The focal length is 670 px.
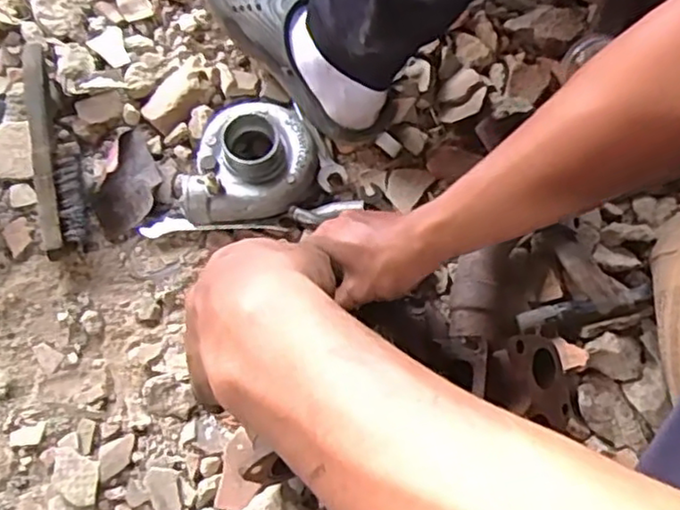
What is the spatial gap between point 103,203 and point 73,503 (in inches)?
11.76

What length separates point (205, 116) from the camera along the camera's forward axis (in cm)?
73.8

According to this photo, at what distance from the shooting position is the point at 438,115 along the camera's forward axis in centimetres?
75.9

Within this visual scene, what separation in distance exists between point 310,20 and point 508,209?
326 mm

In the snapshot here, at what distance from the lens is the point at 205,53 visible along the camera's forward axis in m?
0.780

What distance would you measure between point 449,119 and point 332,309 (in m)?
0.543

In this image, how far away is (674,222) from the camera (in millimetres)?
643

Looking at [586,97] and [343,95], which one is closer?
[586,97]

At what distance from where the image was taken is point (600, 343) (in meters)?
0.643

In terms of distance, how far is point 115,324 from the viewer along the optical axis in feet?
2.244

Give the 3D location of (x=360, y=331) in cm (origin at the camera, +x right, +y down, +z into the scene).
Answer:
(0.8, 2.8, 24.5)

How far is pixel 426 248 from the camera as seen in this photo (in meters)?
0.497

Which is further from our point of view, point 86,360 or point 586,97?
point 86,360

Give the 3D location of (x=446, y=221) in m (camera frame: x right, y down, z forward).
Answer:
(0.076, -0.024, 0.478)

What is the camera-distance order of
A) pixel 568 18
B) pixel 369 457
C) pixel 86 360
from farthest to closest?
pixel 568 18, pixel 86 360, pixel 369 457

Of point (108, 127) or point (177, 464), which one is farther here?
point (108, 127)

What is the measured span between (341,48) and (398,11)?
2.96 inches

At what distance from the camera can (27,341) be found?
66.9cm

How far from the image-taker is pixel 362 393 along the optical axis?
8.58 inches

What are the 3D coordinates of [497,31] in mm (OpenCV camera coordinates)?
(182, -258, 775)

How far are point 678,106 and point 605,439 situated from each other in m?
0.365

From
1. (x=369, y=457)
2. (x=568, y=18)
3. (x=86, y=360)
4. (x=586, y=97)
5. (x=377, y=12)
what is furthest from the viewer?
(x=568, y=18)
